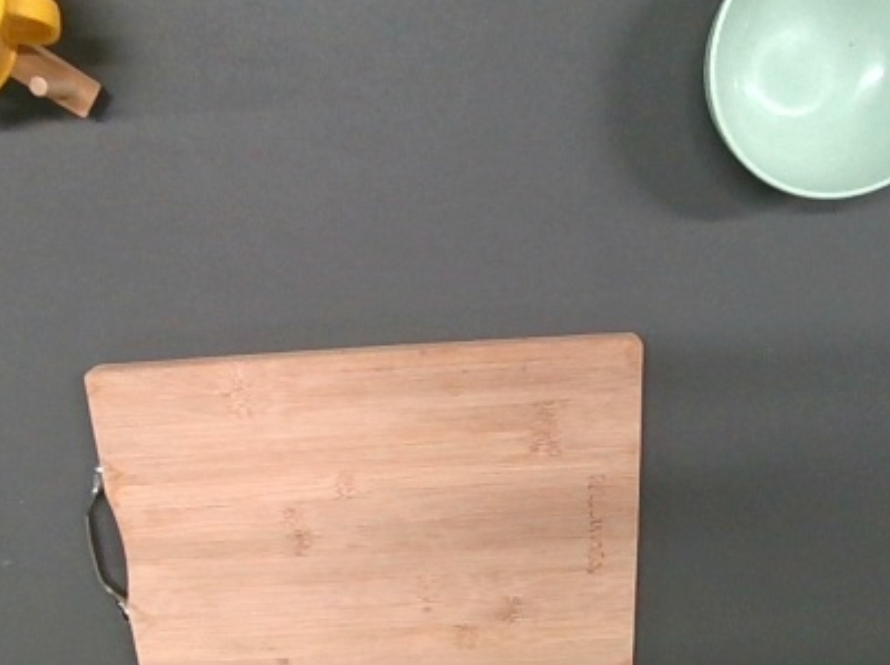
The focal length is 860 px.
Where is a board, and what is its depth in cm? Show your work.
Location: (369, 515)
Edge pixels: (121, 534), (637, 509)
Size in the image = sqrt((637 - 121)^2 + (534 - 509)^2) = 517 px
Physical size ≈ 32.3 cm
Distance = focal length * physical size / size in the image = 860 * 32.3 / 517 = 53.7 cm
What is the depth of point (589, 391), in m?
0.505
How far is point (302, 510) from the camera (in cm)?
53.4
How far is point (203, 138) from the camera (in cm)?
47.8
